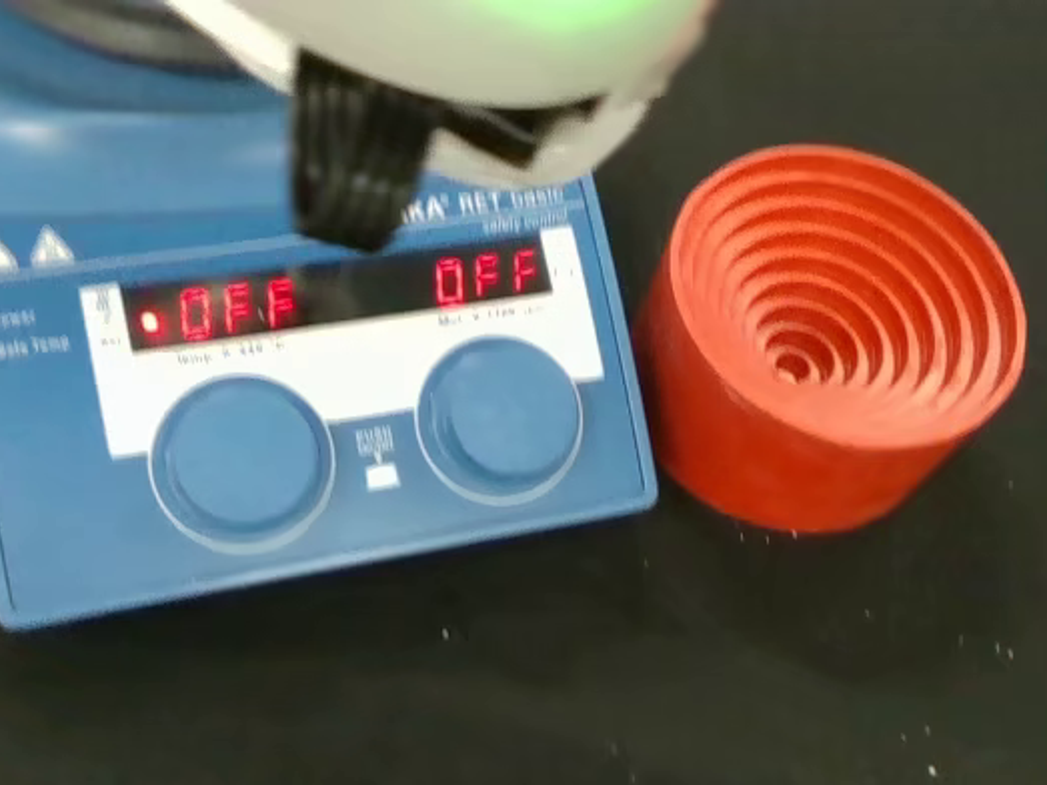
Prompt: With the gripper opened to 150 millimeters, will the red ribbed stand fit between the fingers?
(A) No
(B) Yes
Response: (B) Yes

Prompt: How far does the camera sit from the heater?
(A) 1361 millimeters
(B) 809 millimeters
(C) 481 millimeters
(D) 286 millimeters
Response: (D) 286 millimeters

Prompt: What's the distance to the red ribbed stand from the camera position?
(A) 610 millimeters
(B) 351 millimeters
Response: (B) 351 millimeters

